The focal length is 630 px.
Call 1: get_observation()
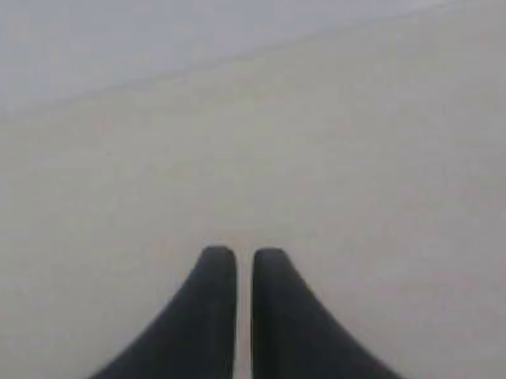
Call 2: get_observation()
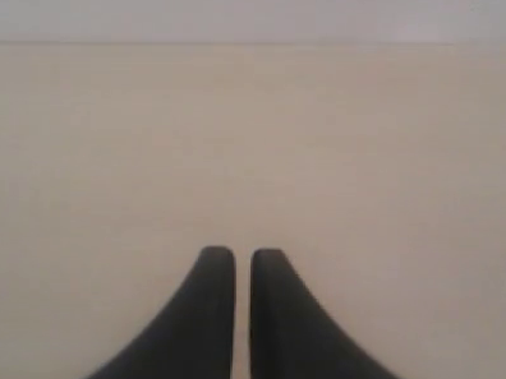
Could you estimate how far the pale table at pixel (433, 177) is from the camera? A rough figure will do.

About 45 cm

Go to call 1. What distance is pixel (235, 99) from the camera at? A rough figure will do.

About 61 cm

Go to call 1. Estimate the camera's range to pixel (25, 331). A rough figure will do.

About 43 cm

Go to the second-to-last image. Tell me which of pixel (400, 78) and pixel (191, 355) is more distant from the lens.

Pixel (400, 78)

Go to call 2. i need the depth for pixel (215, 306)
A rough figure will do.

About 9 cm

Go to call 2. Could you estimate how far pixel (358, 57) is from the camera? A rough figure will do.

About 62 cm

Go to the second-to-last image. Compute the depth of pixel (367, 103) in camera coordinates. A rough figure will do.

About 53 cm

